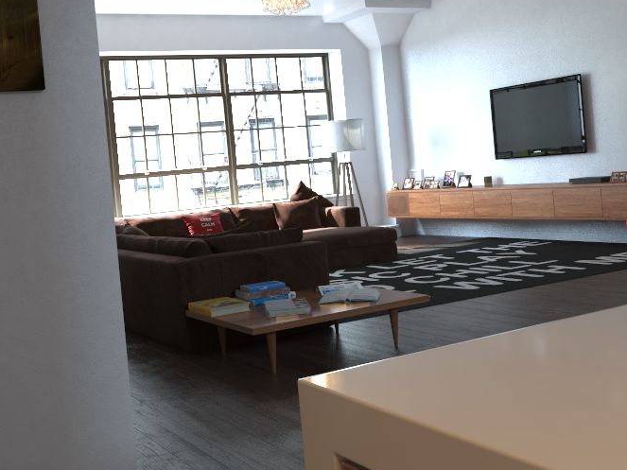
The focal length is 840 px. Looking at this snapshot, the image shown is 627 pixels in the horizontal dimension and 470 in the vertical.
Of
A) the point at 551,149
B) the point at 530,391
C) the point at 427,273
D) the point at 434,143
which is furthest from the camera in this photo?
the point at 434,143

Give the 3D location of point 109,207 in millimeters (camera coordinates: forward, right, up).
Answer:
(2605, -642, 86)

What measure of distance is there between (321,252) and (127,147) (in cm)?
525

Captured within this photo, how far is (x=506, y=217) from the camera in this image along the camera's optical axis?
926 centimetres

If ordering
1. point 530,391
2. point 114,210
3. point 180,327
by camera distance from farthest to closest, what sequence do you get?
point 114,210, point 180,327, point 530,391

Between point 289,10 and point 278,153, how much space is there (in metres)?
3.45

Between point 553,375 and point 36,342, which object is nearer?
point 553,375

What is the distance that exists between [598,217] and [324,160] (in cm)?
417

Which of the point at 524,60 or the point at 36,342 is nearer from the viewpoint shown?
the point at 36,342

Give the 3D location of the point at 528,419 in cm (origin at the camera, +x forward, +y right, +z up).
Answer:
(56, 14, -12)

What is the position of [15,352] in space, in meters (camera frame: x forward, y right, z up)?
(2.47, -0.88, -0.35)

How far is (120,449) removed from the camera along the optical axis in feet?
8.69

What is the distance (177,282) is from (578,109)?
5.46m

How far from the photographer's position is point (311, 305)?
465 cm

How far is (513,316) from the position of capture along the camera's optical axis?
5.30 metres

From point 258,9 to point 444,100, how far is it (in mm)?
2587

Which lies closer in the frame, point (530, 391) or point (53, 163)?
point (530, 391)

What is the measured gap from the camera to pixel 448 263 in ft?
26.4

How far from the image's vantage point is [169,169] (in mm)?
10170

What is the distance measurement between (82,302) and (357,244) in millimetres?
5953

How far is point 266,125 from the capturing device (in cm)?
1091

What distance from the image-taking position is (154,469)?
3.05m

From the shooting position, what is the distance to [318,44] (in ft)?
35.7
